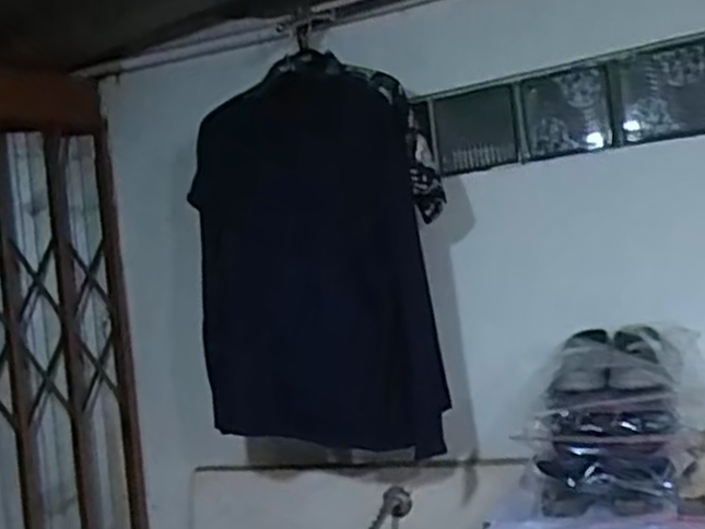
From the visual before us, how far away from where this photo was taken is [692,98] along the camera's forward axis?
5.183ft

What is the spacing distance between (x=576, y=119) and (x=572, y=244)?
250 mm

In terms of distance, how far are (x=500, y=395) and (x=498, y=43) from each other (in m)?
0.768

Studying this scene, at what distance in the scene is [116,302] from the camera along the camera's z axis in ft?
6.942

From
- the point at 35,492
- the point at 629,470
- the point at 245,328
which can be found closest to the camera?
the point at 629,470

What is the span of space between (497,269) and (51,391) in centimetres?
114.9

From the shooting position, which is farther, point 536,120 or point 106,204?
point 106,204

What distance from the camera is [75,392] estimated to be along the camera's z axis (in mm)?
2081

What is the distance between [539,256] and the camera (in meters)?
1.689

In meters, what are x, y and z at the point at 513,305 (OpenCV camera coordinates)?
(0.334, 0.085, 1.709)

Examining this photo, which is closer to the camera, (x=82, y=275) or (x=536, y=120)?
(x=536, y=120)

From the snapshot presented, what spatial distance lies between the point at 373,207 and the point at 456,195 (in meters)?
0.211

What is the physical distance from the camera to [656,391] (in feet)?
4.327

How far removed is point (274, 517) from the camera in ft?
6.404

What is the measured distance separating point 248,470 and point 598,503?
0.941 metres

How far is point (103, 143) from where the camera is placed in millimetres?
2182

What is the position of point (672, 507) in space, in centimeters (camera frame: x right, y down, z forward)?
(48.8, 37.1, 126.0)

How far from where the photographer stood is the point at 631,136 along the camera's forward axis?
1.616 meters

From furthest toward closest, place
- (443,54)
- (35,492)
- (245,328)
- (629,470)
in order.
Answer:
(35,492) > (443,54) > (245,328) > (629,470)

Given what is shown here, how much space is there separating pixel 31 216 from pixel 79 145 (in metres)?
0.238

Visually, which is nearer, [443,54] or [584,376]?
[584,376]

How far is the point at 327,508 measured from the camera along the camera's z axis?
1.886 m

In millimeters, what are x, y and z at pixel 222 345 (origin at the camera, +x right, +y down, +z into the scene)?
(-255, 160, 1590)
